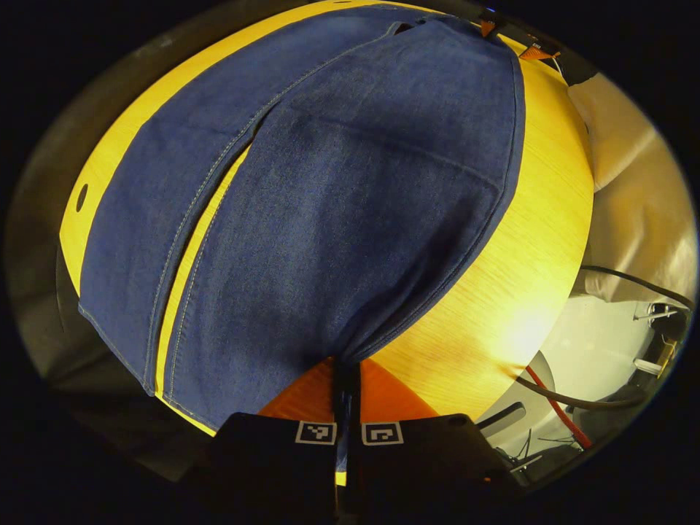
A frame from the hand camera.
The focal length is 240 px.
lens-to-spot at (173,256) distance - 13.4 centimetres
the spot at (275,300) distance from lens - 12.1 centimetres
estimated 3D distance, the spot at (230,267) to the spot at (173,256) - 5.8 centimetres
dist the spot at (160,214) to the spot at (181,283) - 6.6 centimetres
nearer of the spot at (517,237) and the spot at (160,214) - The spot at (517,237)
